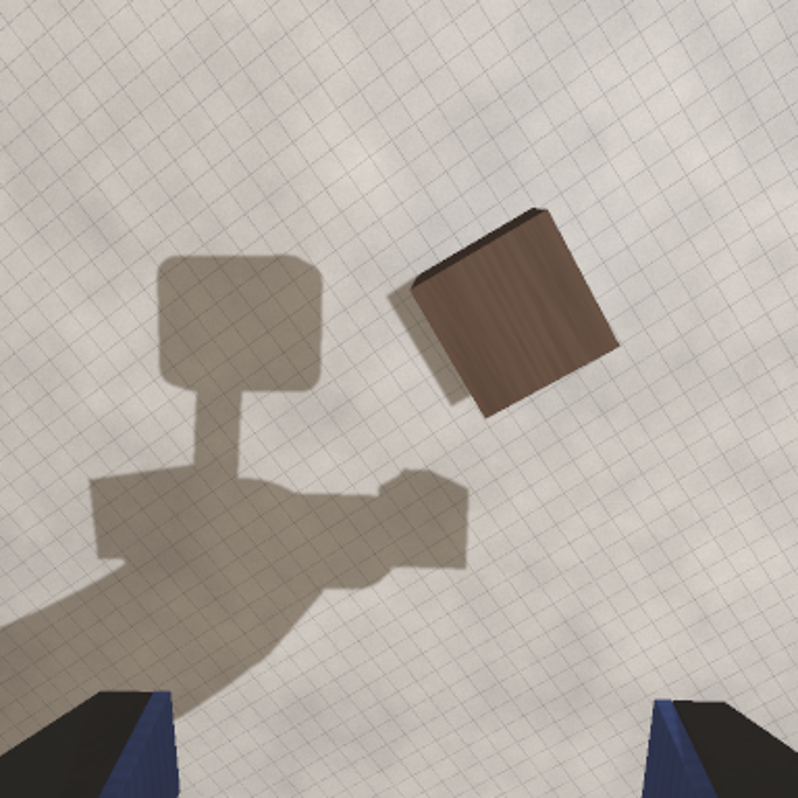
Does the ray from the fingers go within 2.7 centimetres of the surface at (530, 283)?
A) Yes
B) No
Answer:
B
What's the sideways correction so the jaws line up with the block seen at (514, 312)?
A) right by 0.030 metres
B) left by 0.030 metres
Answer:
A
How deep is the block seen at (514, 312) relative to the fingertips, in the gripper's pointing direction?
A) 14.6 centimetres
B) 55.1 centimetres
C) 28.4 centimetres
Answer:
A
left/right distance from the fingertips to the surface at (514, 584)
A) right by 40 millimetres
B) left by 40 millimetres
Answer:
A
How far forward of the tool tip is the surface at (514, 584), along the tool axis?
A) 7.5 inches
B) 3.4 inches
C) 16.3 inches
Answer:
A
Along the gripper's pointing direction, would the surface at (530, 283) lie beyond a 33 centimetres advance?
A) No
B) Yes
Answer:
A
